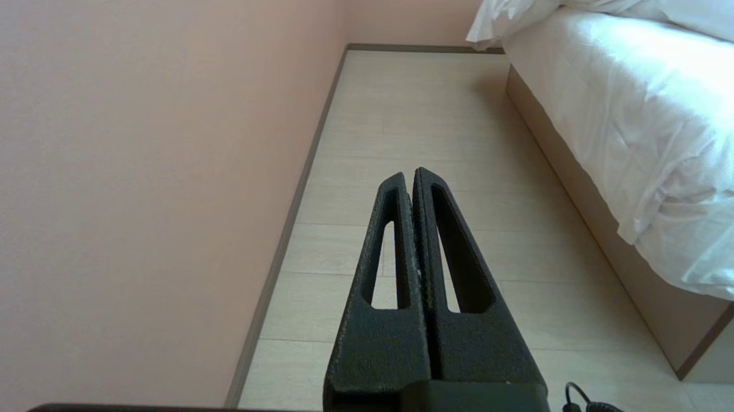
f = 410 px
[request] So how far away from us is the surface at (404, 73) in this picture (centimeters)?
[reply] About 208.2 cm.
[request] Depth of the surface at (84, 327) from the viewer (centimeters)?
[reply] About 36.5 cm.
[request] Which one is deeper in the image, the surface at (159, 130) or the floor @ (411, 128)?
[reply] The floor @ (411, 128).
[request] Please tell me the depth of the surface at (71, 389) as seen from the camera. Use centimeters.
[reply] About 35.3 cm.
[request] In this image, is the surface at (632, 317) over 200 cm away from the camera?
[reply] No.
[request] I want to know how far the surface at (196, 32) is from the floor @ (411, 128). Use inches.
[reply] About 45.1 in.
